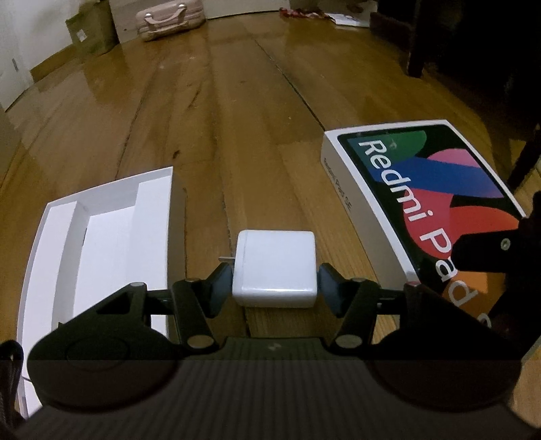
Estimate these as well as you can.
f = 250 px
Prompt: How far back from the lens is the open white box tray at <101, 237>? (in cm)
Response: 20.8 centimetres

Prompt: Tell me the distance from the camera to the surface at <159, 16>. (in cm)
Response: 65.7 centimetres

Prompt: Say the depth of the wood floor at <236, 118>. (in cm)
Response: 31.7 centimetres

Prompt: Need the closer of the white charger at <276, 267> and the surface at <262, 361> to the camera.
Response: The surface at <262, 361>

Prompt: Next, the distance between the wood floor at <236, 118> and the surface at <326, 21>. (in cm)
Response: 78.3 centimetres

Prompt: Does the gap between the lens and the surface at <326, 21> exceed 40 centimetres?
Response: Yes

Prompt: is the surface at <409, 128> closer than 40 centimetres to the camera
Response: Yes

